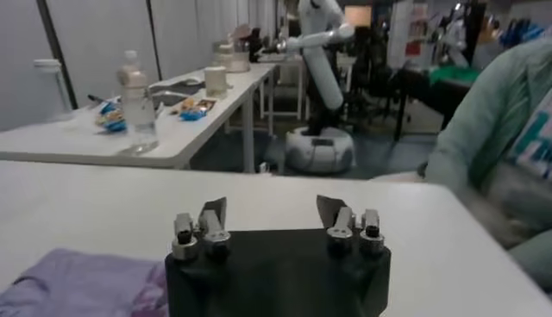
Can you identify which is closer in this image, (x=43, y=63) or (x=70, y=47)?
(x=43, y=63)

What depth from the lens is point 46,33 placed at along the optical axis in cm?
174.0

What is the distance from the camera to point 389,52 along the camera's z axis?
4.608m

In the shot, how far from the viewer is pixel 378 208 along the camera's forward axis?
1.659 feet

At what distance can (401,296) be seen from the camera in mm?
339

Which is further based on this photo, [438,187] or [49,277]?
[438,187]

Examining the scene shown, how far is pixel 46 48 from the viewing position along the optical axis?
174.2cm

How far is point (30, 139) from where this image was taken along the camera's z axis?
81.4cm

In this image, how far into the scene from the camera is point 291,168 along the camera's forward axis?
7.900 feet

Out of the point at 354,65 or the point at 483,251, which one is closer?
the point at 483,251

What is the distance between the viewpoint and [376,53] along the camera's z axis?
3558 mm

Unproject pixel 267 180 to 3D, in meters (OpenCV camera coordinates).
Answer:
(-0.024, 0.039, 0.594)

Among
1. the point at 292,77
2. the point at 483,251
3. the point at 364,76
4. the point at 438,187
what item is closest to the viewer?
the point at 483,251

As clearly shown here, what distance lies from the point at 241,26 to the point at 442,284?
15.497ft

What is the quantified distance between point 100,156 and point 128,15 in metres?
2.376

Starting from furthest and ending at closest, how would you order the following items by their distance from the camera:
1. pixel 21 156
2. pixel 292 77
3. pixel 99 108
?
pixel 292 77, pixel 99 108, pixel 21 156

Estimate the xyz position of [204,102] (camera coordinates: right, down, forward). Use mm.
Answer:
(-308, -246, 1181)

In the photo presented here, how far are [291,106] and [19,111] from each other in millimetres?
3146

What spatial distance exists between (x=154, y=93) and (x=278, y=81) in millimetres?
3981

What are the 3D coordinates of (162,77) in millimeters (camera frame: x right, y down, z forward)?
(-1274, -923, 3108)

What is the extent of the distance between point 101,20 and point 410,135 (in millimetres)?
3131

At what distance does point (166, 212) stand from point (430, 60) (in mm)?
5905

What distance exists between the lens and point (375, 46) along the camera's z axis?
3591 mm
